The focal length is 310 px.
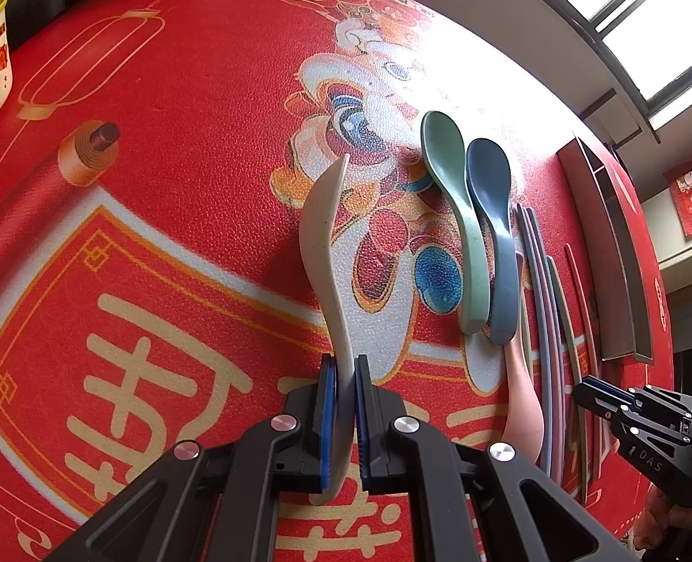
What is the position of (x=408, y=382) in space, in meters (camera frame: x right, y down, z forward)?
(0.029, 0.048, 0.141)

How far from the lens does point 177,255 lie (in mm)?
120

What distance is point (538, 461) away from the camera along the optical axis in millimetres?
156

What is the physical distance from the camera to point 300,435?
7.7 centimetres

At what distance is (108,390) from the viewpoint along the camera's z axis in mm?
92

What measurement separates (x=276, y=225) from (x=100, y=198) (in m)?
0.090

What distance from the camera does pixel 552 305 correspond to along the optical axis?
0.652 feet

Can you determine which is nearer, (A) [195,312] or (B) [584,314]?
(A) [195,312]

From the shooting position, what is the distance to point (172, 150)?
13.3 cm

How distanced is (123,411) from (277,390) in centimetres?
6.5

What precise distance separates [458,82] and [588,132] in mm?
484

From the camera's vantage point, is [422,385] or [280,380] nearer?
[280,380]

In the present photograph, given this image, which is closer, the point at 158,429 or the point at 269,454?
the point at 269,454

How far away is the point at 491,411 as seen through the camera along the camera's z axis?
6.08 inches

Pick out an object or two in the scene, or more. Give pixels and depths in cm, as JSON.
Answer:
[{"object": "red printed table mat", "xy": [164, 198], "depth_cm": 12.5}, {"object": "white spoon", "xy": [327, 249], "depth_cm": 11.7}]

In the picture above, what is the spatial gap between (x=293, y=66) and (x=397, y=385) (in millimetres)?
217

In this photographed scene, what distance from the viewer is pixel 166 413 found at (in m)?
0.099

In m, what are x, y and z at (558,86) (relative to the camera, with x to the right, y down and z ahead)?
(0.966, -0.880, 0.977)
